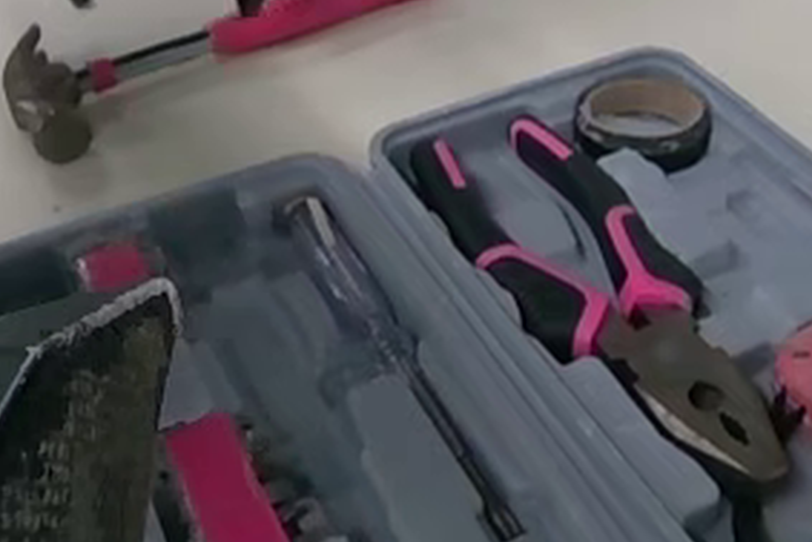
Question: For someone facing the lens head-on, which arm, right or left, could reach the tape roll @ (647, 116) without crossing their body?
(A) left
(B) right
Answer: A

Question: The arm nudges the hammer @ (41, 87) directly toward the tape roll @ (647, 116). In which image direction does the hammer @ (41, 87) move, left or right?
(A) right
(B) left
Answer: A

